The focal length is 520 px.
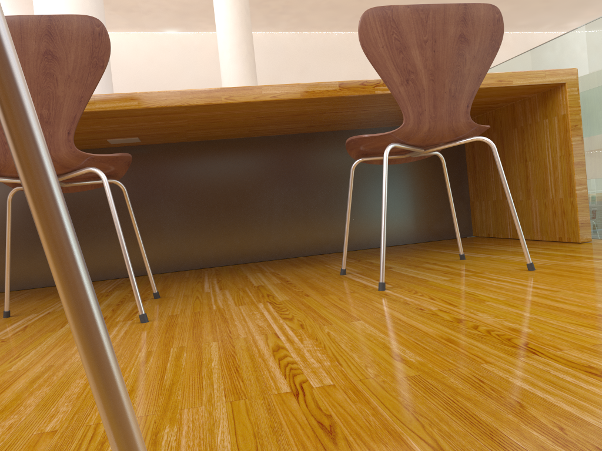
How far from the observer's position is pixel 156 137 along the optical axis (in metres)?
2.06

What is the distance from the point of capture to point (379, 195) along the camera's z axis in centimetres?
243

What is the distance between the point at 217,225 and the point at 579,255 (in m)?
1.42

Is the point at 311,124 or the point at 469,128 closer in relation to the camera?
the point at 469,128

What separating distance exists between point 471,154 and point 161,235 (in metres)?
1.47

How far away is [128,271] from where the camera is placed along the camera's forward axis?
1.17m

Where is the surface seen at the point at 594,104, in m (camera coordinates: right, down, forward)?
(1.03, -0.43, 1.83)

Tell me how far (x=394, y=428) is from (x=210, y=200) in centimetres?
188

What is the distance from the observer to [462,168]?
98.8 inches

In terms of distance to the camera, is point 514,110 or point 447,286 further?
point 514,110

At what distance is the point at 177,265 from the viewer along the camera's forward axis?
7.43 feet

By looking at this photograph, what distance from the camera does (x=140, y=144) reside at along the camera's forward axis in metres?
2.20

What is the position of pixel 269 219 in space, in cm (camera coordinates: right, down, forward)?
(-14, -3, 234)

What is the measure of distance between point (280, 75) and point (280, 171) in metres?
5.97

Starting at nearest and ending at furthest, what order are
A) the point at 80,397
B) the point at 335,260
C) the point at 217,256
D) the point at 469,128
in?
the point at 80,397 → the point at 469,128 → the point at 335,260 → the point at 217,256

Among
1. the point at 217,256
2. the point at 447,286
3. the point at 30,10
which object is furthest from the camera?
the point at 30,10

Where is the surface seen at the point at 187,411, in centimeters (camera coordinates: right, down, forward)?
(-13, 21, 60)

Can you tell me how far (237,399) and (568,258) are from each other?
121 cm

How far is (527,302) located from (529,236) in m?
1.21

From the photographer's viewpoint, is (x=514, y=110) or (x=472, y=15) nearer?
(x=472, y=15)

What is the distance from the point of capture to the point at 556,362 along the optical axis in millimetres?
637

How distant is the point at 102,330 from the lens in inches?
7.8

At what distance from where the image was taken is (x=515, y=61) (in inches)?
86.6
